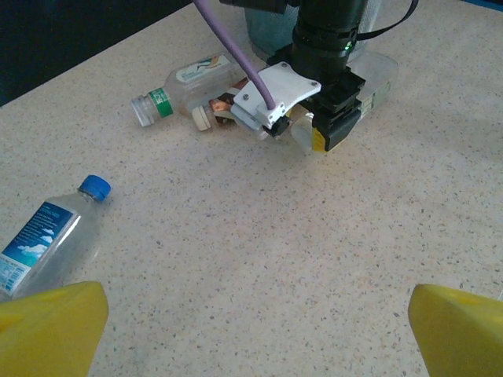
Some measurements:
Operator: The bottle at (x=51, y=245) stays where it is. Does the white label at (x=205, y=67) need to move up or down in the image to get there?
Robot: down
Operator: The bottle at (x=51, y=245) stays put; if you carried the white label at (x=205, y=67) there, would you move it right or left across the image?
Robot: left
